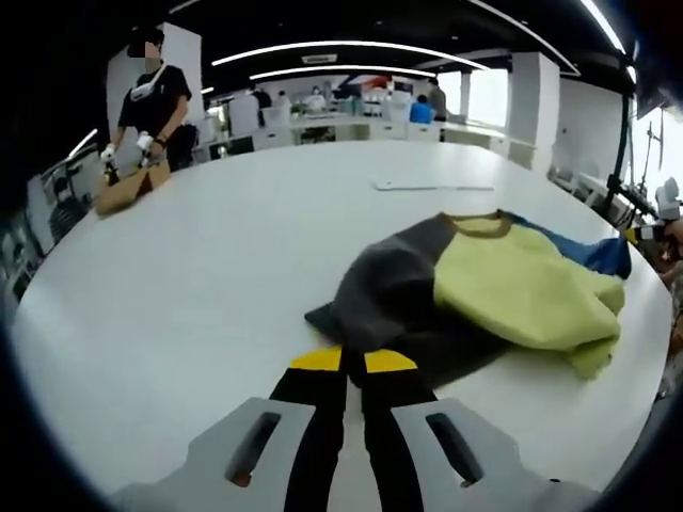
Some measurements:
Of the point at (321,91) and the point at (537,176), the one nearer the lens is the point at (537,176).
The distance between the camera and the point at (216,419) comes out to 0.105 m.
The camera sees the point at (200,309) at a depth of 0.188 m.
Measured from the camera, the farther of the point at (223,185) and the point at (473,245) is the point at (223,185).
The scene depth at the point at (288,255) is 0.259 m.
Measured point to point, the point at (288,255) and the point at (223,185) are 0.402 m apart.
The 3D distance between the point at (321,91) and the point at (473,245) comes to 6.282 m.
